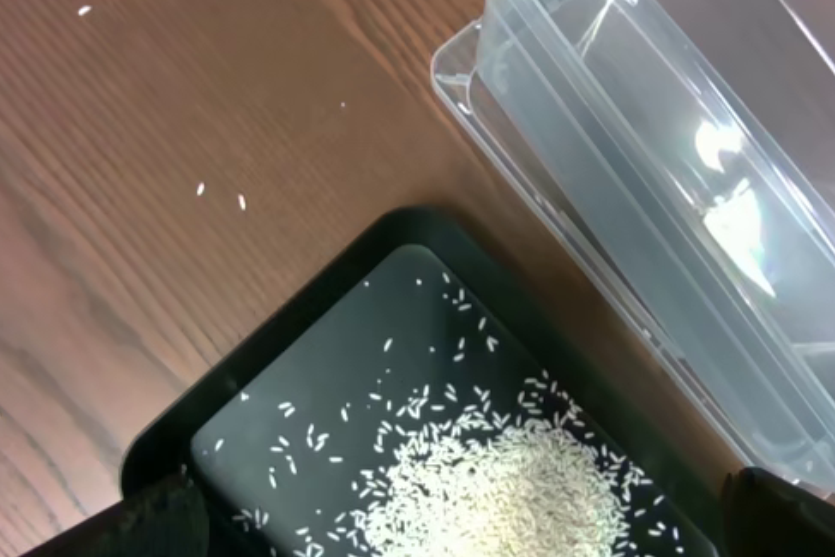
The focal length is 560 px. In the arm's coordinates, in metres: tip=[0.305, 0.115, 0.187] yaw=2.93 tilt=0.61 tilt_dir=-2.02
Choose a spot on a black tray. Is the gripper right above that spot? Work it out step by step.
Black tray: at (175, 446)
Going straight down, the gripper lands at: (395, 420)
Error right in the picture: about -0.104 m
Error up in the picture: about -0.012 m
Picture right, in the arm's axes = (cos(yaw), sin(yaw)) = (cos(2.93), sin(2.93)) = (-0.978, 0.210)
Picture up, in the arm's axes = (-sin(yaw), cos(yaw)) = (-0.210, -0.978)
Move = error right * picture right + error up * picture up = -0.104 * (-0.978, 0.210) + (-0.012) * (-0.210, -0.978) = (0.104, -0.010) m
Target = tip + move = (0.305, 0.115) + (0.104, -0.010) = (0.409, 0.105) m
Length of the move = sqrt(0.104^2 + (-0.010)^2) = 0.104 m
Lined up (within 0.02 m)? 0.104 >= 0.02, so no
